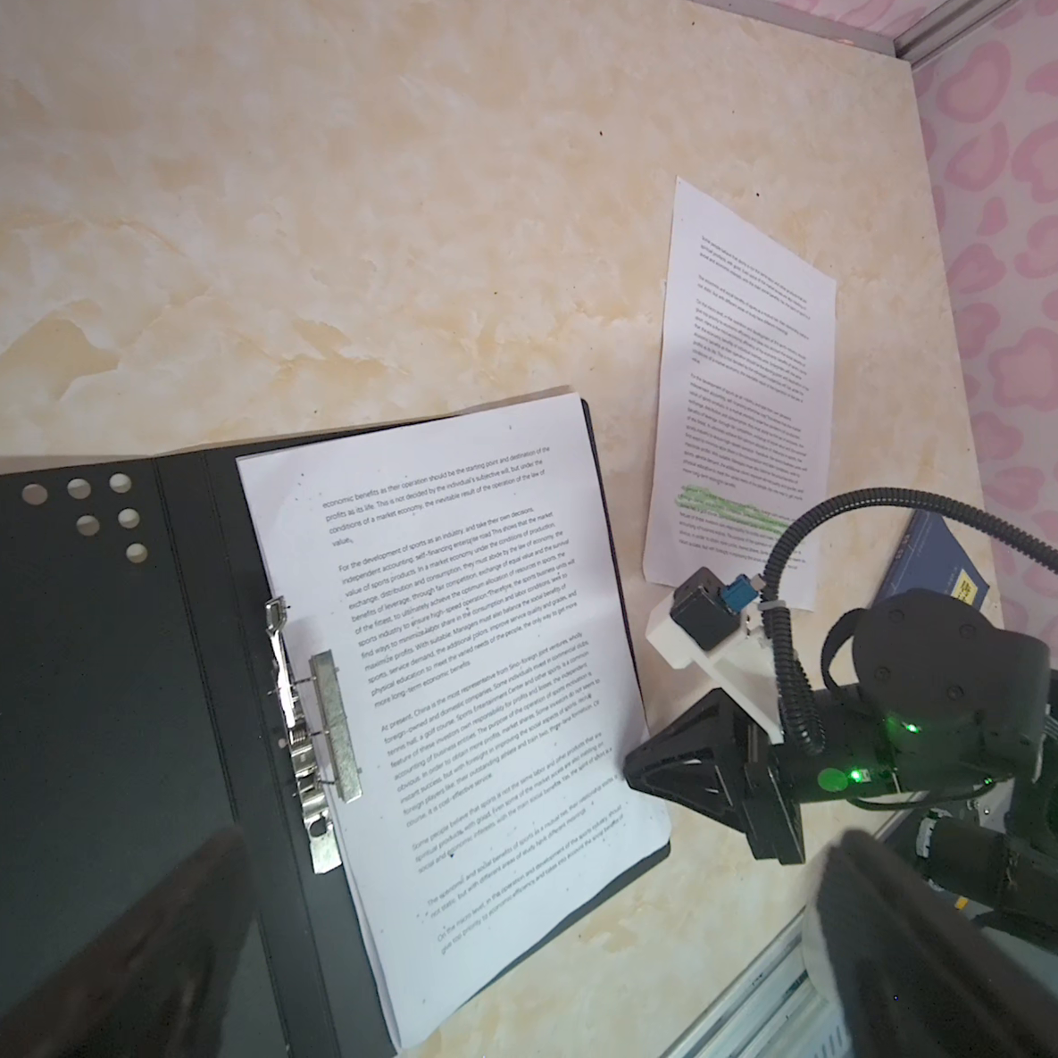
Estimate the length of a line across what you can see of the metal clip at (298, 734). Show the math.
Actual span ≈ 13.3 cm
Endpoints: (270, 600), (328, 871)
Span in pixels = √((328 − 270)² + (871 − 600)²) = 277 px
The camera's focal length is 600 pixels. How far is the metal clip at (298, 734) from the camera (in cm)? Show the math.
Distance from the camera = focal length × actual span ÷ span in pixels = 600 × 13.3 ÷ 277 = 28.8 cm
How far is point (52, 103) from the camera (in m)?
0.263
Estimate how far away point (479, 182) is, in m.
0.375
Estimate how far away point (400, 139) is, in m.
0.349
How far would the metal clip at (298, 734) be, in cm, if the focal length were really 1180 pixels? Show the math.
Distance from the camera = focal length × actual span ÷ span in pixels = 1180 × 13.3 ÷ 277 = 56.7 cm
